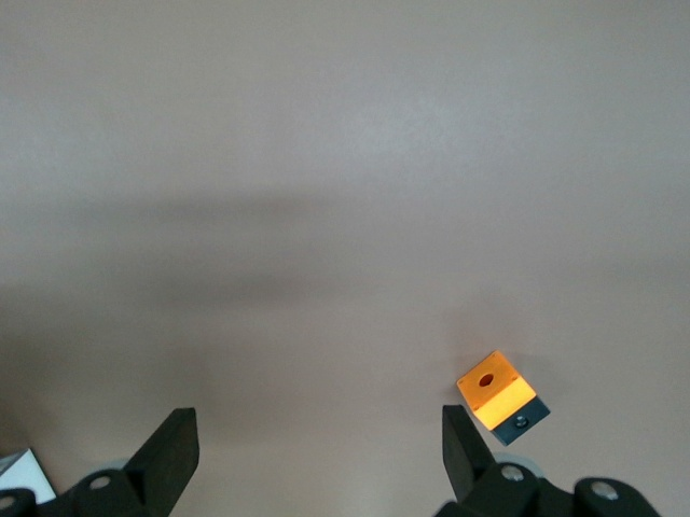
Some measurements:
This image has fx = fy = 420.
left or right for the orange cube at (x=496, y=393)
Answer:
right
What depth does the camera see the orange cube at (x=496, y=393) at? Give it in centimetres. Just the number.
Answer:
48.9
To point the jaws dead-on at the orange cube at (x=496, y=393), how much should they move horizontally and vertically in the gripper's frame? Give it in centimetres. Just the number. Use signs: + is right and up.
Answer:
(18.9, -13.5)
